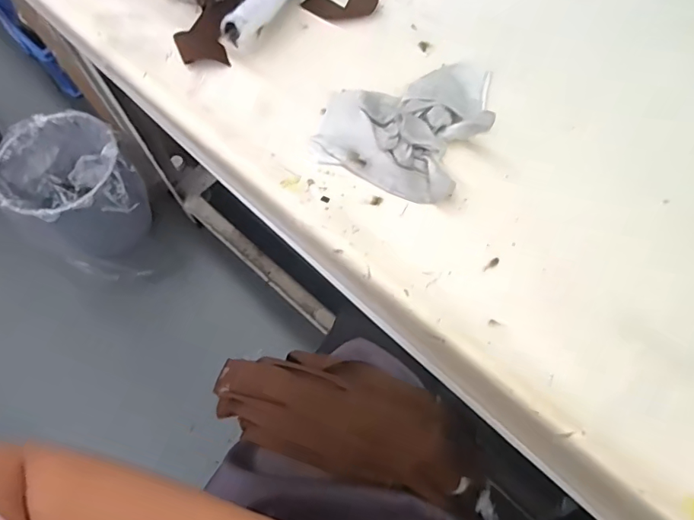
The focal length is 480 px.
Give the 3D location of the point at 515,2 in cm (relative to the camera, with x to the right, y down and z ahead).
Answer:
(17.8, -27.2, 50.6)

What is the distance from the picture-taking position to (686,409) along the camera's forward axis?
33.7 centimetres

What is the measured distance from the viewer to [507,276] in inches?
14.95

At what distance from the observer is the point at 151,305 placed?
4.606 ft

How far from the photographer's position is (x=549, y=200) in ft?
1.344

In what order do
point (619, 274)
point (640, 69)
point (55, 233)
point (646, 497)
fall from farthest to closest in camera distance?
point (55, 233) → point (640, 69) → point (619, 274) → point (646, 497)

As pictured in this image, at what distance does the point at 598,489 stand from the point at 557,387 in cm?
7.7

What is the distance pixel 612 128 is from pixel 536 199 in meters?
0.110

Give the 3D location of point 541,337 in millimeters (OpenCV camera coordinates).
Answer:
(145, 57, 356)

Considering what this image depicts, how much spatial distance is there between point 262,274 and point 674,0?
34.09 inches

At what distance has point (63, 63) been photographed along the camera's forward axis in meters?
1.382

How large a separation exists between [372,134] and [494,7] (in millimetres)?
222

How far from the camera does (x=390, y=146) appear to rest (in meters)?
0.410

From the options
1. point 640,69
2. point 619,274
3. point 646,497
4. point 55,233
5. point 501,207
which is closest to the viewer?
point 646,497

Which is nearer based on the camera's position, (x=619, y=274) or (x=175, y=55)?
(x=619, y=274)

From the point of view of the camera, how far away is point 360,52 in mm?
490

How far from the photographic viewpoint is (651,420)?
335mm

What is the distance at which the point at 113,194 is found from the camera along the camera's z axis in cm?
104.7

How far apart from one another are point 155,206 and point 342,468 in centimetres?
100.4

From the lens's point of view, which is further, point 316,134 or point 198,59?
point 198,59

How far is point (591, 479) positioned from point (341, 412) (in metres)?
0.203

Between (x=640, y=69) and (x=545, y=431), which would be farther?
(x=640, y=69)

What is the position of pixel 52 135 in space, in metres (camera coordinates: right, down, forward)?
(-0.701, -0.296, 1.139)
